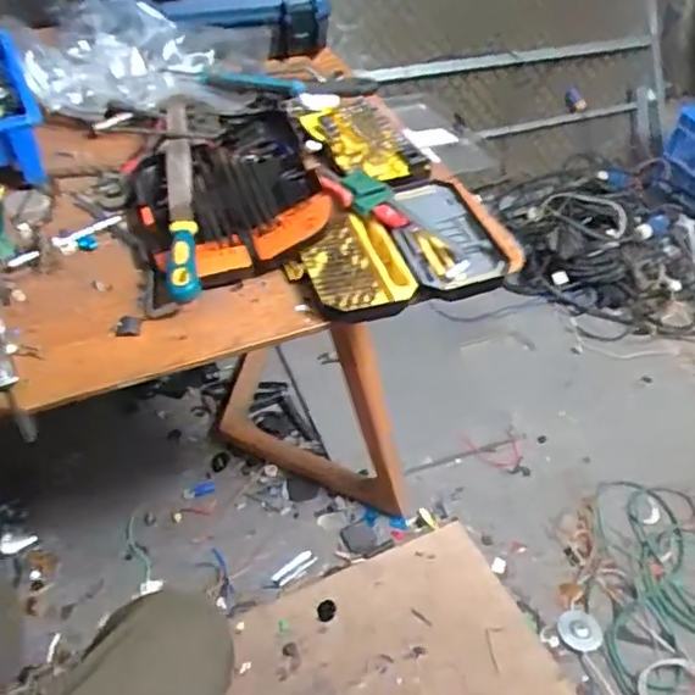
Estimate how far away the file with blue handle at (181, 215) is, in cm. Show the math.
Opposite edges: (172, 100), (185, 304)
Actual size ~ 23.7 cm
Size in the image = sqrt((185 - 172)**2 + (304 - 100)**2) = 204 px
Focal length ~ 680 px
Depth = focal length * actual size / size in the image = 680 * 23.7 / 204 = 79.0 cm
